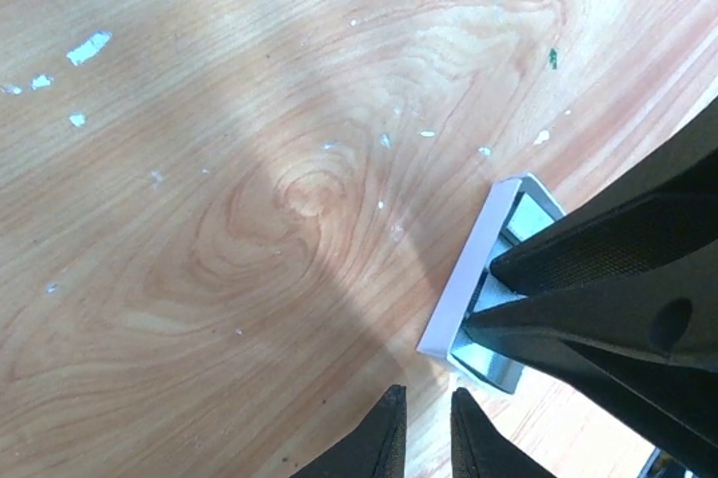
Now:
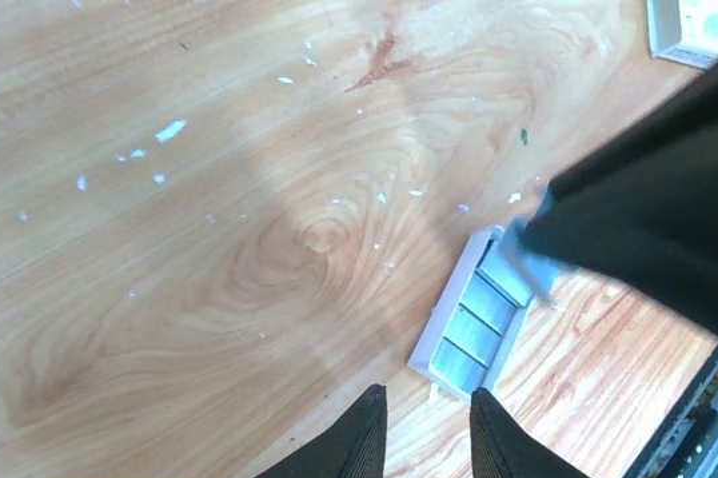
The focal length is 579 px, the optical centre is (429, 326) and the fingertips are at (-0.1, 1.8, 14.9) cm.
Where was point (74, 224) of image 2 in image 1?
out of view
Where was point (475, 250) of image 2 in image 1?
[499, 205]
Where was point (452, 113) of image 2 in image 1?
[470, 26]
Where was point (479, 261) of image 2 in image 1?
[506, 219]
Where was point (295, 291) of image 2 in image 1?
[279, 270]
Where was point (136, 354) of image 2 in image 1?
[65, 371]
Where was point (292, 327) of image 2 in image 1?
[277, 318]
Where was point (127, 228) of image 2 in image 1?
[34, 195]
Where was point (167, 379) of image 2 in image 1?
[112, 401]
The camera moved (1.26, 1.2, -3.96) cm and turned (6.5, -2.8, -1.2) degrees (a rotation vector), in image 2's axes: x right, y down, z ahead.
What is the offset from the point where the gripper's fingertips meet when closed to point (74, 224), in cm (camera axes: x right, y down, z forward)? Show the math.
Match in image 1: out of view, so can't triangulate
Depth ≈ 13.9 cm
Right of the camera = (x - centre x) × depth / focal length = (74 - 429) × 13.9 / 579 = -8.5 cm
Down from the camera = (y - centre y) × depth / focal length = (224 - 326) × 13.9 / 579 = -2.4 cm
Offset = (right, down, depth) - fingertips = (-8.5, -2.4, 13.9) - (-0.1, 1.8, 14.9) = (-8.4, -4.2, -1.0) cm
Between the fingers? no
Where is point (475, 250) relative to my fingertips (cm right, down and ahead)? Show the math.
Match in image 1: (499, 205)
Lens distortion: small
Without the rotation = (499, 205) rotated by (-6.5, 2.8, 1.2) degrees = (528, 273)
Shift in x = 528 - 475 = 53 px
Pixels from centre = 528 - 429 = 99 px
Depth = (focal length × move right - pixels from centre × move ahead) / shift = (579 × 1.26 - 99 × (-3.96)) / 53 = (729.54 - (-392.04)) / 53 = 1121.58 / 53 = 21.2 cm
Right of the camera = (x - centre x) × depth / focal length = (475 - 429) × 21.2 / 579 = 1.7 cm
Down from the camera = (y - centre y) × depth / focal length = (250 - 326) × 21.2 / 579 = -2.8 cm
Offset = (right, down, depth) - fingertips = (1.7, -2.8, 21.2) - (-0.1, 1.8, 14.9) = (1.8, -4.6, 6.3) cm
Between the fingers? no
